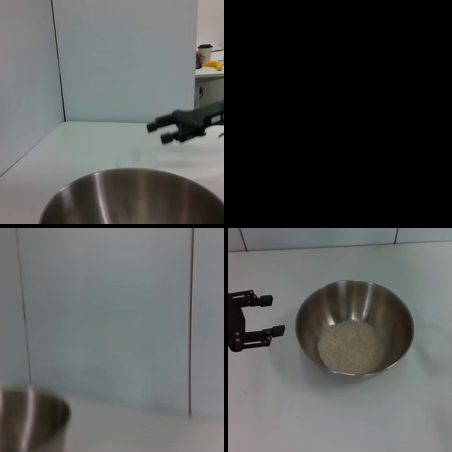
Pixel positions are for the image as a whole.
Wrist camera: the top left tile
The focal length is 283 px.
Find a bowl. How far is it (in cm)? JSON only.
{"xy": [132, 196], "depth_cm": 41.3}
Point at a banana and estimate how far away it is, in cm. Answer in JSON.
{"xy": [213, 65], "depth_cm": 174.9}
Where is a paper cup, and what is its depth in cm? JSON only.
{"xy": [205, 52], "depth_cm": 181.8}
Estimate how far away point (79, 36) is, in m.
0.856
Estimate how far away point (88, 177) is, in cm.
41.0
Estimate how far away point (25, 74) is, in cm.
71.4
